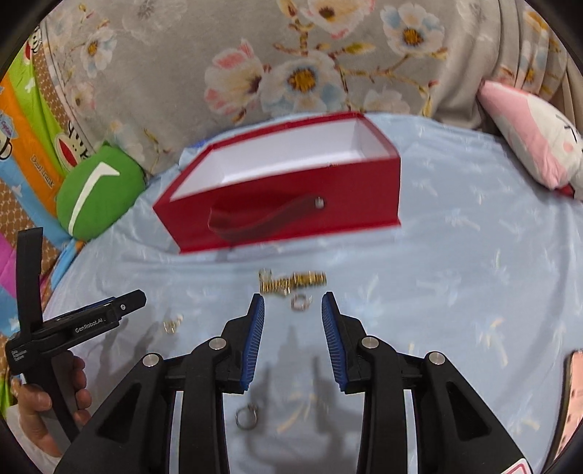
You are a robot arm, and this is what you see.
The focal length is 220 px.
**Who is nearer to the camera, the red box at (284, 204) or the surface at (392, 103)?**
the red box at (284, 204)

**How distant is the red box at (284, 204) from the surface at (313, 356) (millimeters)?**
165 millimeters

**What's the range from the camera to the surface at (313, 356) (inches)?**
6.9 inches

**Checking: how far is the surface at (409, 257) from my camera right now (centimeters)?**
22.4 centimeters

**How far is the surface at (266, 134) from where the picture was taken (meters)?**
0.424 meters

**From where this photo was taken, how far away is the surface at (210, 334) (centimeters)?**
21.1 centimeters

